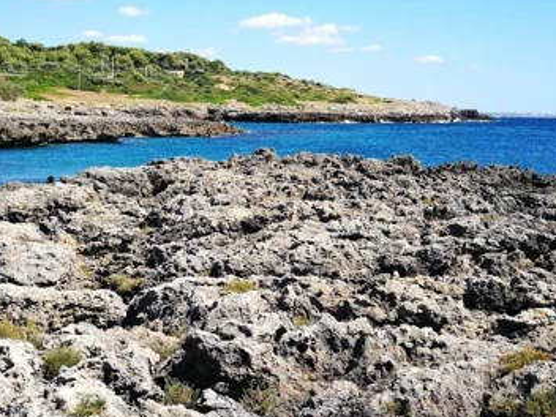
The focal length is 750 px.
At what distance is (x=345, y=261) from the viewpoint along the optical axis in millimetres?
16784

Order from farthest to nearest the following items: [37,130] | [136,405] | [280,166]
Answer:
[37,130], [280,166], [136,405]

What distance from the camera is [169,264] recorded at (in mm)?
16772

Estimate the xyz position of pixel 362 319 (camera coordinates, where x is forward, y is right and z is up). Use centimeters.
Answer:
(1243, 133, -174)

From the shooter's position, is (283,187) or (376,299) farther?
(283,187)

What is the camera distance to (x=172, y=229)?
824 inches

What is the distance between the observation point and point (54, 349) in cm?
1076

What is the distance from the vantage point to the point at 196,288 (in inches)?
547

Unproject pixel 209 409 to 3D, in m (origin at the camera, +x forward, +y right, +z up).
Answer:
(9.57, -0.86, -2.43)

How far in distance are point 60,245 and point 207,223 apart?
3.96 metres

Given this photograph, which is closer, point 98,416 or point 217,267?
point 98,416

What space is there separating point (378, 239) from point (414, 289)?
4.24 metres

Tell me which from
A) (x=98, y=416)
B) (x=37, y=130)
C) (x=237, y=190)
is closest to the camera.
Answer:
(x=98, y=416)

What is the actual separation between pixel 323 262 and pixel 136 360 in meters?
7.06

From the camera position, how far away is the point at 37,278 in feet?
53.4

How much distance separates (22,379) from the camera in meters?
9.25

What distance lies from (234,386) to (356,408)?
5.41ft

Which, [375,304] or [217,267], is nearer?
[375,304]

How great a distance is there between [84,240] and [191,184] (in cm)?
832

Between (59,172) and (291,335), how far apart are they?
36.5 metres

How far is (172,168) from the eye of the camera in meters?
32.7

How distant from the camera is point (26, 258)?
55.3ft

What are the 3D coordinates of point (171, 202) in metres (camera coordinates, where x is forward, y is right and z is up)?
(24.32, -3.48, 0.21)
